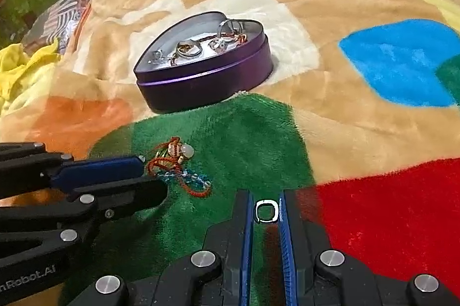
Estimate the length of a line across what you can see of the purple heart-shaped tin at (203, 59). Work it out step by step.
Real size ~ 9.8 cm
Edges: (138, 86), (266, 35)
Size in the image = sqrt((266 - 138)**2 + (86 - 35)**2) = 138 px
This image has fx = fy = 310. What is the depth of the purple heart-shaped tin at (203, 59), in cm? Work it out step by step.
Distance = focal length * real size / size in the image = 310 * 9.8 / 138 = 22.0 cm
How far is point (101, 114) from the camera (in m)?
0.236
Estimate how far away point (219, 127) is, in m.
0.194
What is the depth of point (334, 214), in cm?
13.6
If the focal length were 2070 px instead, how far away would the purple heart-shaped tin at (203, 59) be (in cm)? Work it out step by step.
Distance = focal length * real size / size in the image = 2070 * 9.8 / 138 = 147.0 cm
